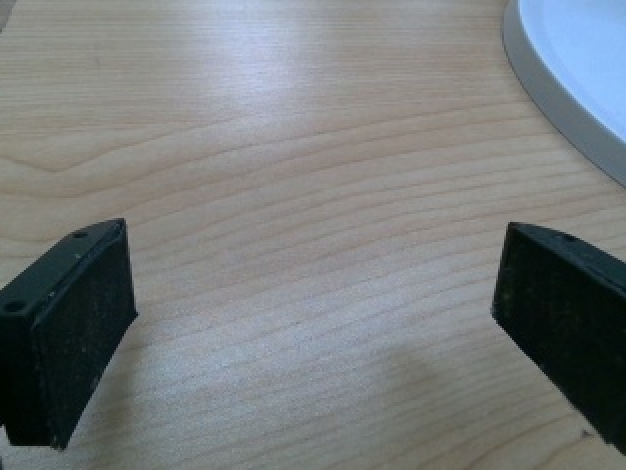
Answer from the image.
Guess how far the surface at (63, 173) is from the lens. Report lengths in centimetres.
12.2cm
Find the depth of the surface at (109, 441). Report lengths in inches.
3.5in
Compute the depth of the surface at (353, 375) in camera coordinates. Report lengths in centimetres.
10.8cm
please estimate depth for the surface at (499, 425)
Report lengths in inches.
4.3in
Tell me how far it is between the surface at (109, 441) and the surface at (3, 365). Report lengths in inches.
1.5in
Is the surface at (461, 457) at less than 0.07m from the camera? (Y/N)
N
